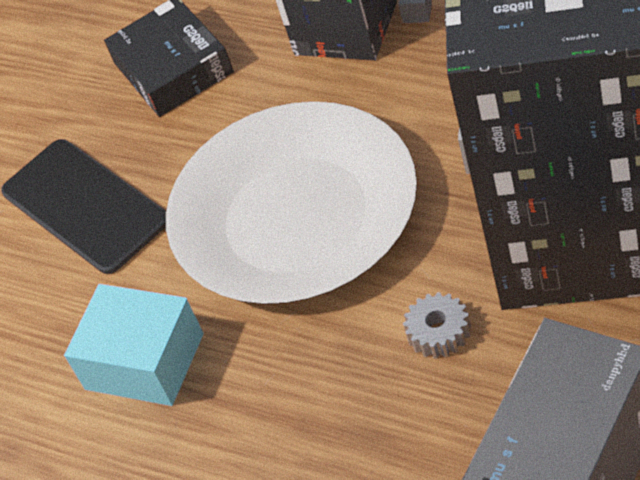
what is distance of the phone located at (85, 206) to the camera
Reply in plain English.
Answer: It's roughly 1.29 metres from the lens.
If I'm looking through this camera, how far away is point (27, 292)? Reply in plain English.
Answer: About 1.26 metres from the camera.
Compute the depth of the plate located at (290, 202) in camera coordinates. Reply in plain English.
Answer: The depth is 1.25 metres.
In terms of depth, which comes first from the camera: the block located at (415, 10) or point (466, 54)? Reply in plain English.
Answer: point (466, 54)
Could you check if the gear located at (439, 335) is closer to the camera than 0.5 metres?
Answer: No.
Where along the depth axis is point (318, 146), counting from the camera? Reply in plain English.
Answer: The camera is 1.28 metres from point (318, 146).
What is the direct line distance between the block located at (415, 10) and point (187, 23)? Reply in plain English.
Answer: I'd say 0.19 metres.
